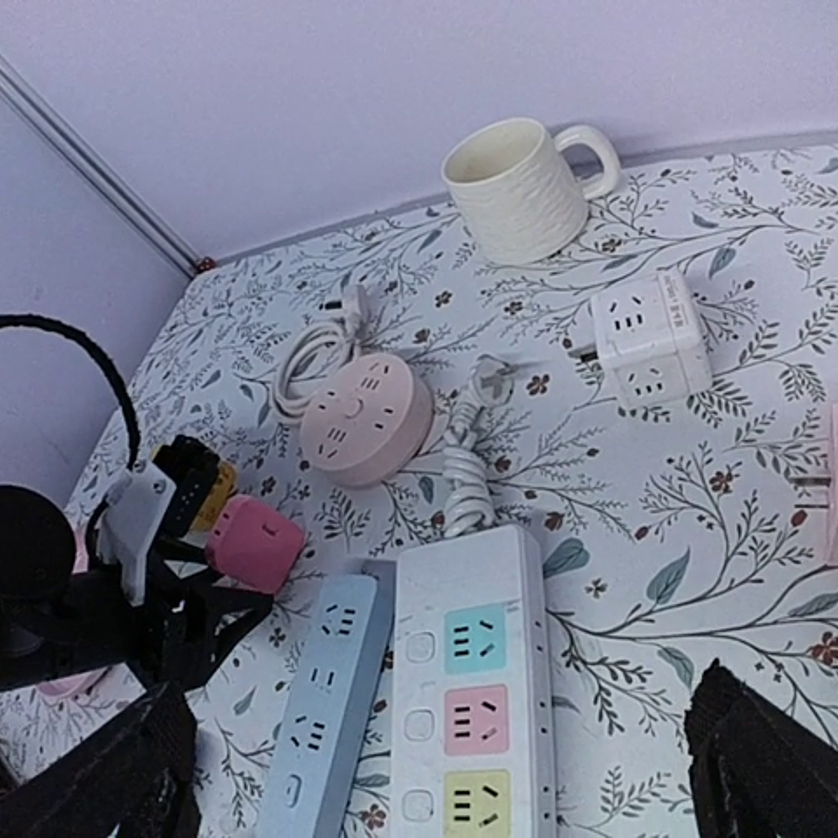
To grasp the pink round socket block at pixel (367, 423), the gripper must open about 9 centimeters.
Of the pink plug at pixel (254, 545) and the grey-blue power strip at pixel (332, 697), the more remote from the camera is the pink plug.
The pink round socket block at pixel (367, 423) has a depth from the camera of 41 centimeters.
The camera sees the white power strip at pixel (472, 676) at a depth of 27 centimeters.
